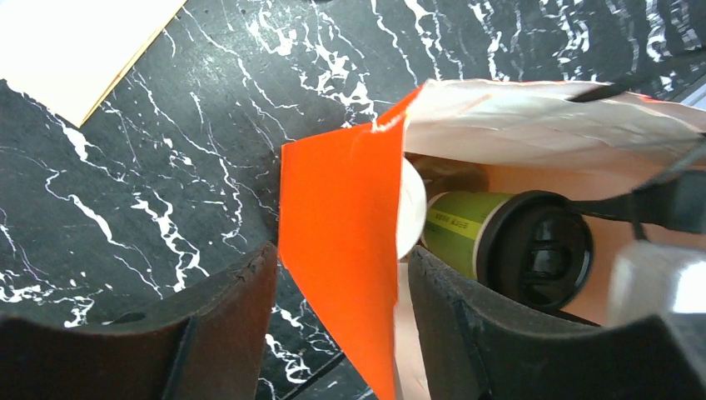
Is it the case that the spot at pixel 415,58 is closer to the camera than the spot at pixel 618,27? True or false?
true
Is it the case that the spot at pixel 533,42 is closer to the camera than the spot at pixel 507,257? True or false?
false
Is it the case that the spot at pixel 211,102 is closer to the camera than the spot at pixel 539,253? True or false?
false
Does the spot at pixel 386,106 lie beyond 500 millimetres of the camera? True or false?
false
